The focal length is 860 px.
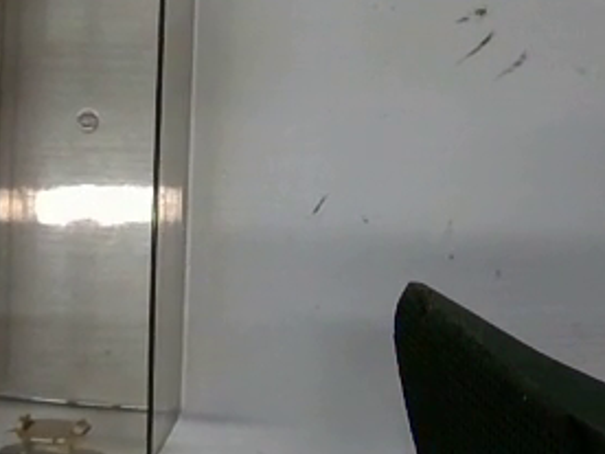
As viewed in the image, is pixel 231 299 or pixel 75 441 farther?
pixel 231 299

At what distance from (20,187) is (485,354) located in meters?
0.249

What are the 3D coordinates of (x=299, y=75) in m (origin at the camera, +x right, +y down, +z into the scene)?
(-0.002, -0.056, 0.319)

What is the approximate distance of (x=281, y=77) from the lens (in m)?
0.320

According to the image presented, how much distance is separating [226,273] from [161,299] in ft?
0.088

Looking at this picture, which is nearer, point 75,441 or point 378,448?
point 75,441

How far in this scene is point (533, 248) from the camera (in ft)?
1.051

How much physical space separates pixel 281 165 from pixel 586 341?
12.4 cm

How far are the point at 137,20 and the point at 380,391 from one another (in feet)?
0.540

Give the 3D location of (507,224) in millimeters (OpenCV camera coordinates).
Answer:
(72, -1, 320)

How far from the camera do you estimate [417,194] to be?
1.051 feet

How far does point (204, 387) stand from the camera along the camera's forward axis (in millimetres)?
324

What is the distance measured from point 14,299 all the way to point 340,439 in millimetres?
134

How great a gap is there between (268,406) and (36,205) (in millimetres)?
116

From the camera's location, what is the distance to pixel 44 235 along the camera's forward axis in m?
0.322

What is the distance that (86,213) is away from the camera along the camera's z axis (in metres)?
0.322

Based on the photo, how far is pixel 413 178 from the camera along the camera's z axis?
320mm

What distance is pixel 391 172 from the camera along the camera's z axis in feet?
1.050

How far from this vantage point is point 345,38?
0.319 metres

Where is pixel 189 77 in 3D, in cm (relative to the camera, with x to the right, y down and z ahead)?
(-4.3, -5.6, 32.0)

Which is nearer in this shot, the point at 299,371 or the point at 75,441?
the point at 75,441
